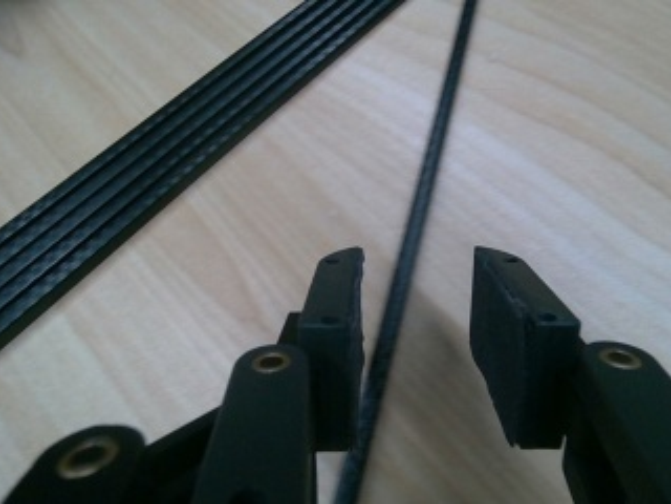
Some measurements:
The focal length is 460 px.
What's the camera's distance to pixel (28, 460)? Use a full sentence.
The camera sees pixel (28, 460) at a depth of 124 millimetres.
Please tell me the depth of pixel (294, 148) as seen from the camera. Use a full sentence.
The camera's distance to pixel (294, 148) comes out to 146 millimetres.
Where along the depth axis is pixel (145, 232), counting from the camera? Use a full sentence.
Along the camera's viewing axis, pixel (145, 232) is 144 millimetres out.
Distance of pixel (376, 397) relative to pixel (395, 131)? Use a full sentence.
The actual distance between pixel (395, 131) and pixel (376, 397) is close to 80 millimetres.
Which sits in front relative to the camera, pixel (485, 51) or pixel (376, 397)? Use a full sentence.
Looking at pixel (485, 51) and pixel (376, 397), the camera sits closer to pixel (376, 397).
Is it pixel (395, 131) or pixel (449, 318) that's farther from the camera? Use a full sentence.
Of pixel (395, 131) and pixel (449, 318), the camera is farther from pixel (395, 131).
